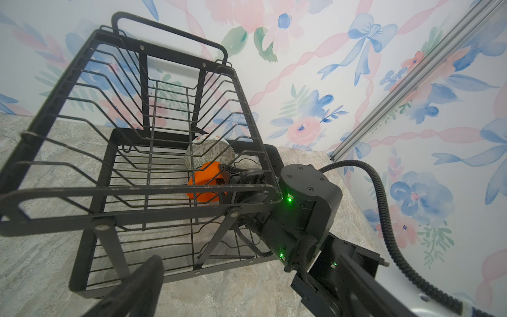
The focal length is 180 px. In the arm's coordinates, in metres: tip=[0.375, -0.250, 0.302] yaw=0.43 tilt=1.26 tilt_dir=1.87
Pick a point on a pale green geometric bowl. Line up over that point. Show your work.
Pale green geometric bowl: pixel (210, 153)
Going straight down, the gripper lands: below the picture
Offset right in the picture: about -0.015 m
Offset up in the picture: about 0.259 m
Picture right, in the arm's axes = (cos(yaw), sin(yaw)) = (cos(0.43), sin(0.43)) = (0.909, 0.417)
Picture up, in the arm's axes = (-sin(yaw), cos(yaw)) = (-0.417, 0.909)
Move = offset right * picture right + offset up * picture up = -0.015 * (0.909, 0.417) + 0.259 * (-0.417, 0.909) = (-0.122, 0.229) m
New position = tip + move = (0.375, -0.250) + (-0.122, 0.229) = (0.253, -0.021) m
Distance to move = sqrt((-0.122)^2 + 0.229^2) = 0.259 m
Lined up before moving (within 0.02 m)? 0.259 >= 0.02, so no
